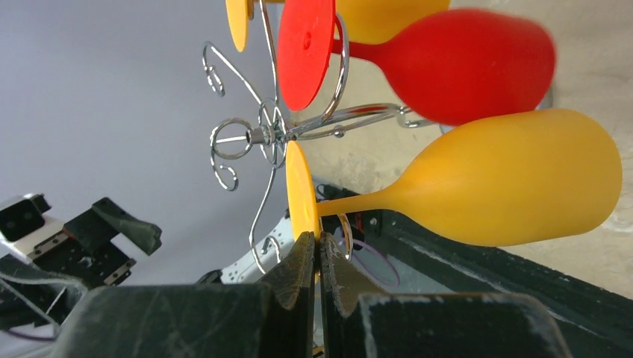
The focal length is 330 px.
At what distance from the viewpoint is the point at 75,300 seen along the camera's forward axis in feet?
1.084

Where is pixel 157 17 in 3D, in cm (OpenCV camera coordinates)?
(-35.5, -35.8, 69.1)

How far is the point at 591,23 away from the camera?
1.073ft

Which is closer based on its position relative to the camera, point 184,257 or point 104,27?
point 104,27

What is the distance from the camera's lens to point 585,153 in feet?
0.532

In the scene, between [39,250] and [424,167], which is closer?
[424,167]

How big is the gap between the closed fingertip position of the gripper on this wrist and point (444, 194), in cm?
6.8

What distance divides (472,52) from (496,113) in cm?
4.7

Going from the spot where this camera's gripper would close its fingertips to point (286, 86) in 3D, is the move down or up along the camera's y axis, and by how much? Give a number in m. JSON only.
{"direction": "up", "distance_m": 0.085}

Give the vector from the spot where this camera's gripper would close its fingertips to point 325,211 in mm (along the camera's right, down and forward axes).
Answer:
(3, -13, 0)

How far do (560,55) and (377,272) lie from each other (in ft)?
1.671

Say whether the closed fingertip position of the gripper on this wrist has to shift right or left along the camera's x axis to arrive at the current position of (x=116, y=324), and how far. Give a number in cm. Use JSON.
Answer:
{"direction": "left", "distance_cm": 1.8}

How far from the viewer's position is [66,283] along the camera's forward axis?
0.331 m

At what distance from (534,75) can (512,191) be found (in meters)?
0.097

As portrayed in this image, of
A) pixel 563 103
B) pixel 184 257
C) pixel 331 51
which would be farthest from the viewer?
pixel 184 257

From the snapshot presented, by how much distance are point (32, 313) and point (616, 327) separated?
65.6cm

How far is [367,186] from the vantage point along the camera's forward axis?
26.66 inches

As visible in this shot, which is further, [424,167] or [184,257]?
[184,257]

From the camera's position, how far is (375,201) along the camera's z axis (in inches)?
6.42

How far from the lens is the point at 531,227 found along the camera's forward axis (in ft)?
0.545

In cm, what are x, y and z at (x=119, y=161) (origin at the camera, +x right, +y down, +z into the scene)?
(-45.5, -4.9, 71.8)

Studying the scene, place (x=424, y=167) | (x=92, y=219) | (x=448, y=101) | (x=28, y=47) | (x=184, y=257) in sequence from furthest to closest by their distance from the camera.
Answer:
(x=184, y=257), (x=28, y=47), (x=92, y=219), (x=448, y=101), (x=424, y=167)

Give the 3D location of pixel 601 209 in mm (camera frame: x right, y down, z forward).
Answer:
(148, 14, 170)

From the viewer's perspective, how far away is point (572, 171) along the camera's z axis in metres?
0.161

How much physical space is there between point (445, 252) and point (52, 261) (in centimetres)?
55.3

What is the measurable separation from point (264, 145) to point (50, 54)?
2.072ft

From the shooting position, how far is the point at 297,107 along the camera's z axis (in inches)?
6.89
